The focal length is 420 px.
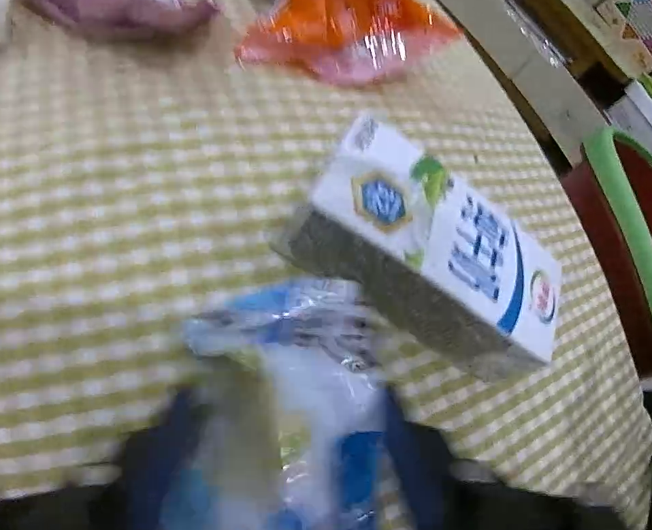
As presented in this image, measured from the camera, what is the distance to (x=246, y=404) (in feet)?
0.34

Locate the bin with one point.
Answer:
(650,248)

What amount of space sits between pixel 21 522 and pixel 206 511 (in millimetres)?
50

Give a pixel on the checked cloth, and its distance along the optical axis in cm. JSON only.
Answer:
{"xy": [18, 214], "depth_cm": 11.8}

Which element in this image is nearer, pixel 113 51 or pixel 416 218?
pixel 416 218

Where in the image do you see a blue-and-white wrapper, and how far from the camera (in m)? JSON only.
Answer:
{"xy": [290, 439], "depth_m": 0.097}

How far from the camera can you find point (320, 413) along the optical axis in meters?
0.10

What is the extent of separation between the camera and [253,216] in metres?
0.15

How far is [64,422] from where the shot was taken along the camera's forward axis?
0.10 metres

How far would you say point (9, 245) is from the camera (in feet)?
0.37

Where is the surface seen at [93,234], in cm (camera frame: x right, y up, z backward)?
(-7.9, 1.1, -12.7)

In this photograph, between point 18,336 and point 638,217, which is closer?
point 18,336

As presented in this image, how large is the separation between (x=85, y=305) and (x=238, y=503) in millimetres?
78

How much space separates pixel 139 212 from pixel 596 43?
1157 mm

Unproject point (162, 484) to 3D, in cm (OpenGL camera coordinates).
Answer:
(-3.4, -4.6, -7.5)

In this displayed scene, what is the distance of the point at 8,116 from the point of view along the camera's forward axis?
0.13 m

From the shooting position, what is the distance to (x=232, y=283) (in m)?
0.14

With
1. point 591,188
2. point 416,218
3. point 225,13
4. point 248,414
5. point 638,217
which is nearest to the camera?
point 248,414

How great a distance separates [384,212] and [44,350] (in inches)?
4.56

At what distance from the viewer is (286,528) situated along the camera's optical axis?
87 millimetres
